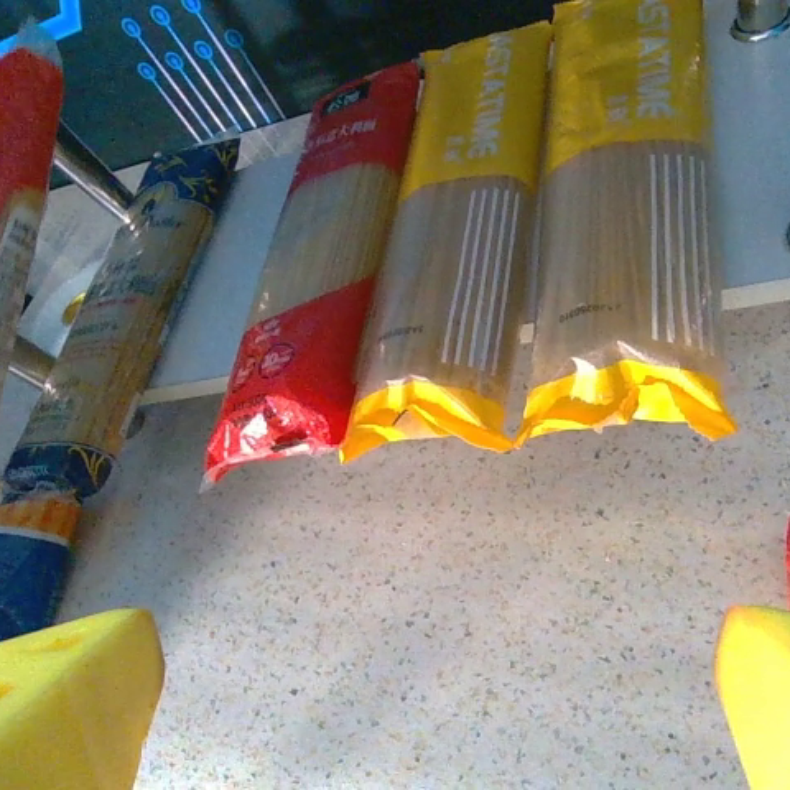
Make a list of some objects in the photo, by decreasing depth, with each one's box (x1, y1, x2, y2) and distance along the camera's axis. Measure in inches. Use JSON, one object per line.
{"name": "blue pasta package", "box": [5, 140, 239, 502], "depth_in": 14.3}
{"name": "red pasta package", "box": [202, 63, 420, 487], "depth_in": 11.7}
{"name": "yellow pasta package", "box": [341, 21, 551, 461], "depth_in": 10.9}
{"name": "yellow pasta package", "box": [517, 0, 736, 444], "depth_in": 9.7}

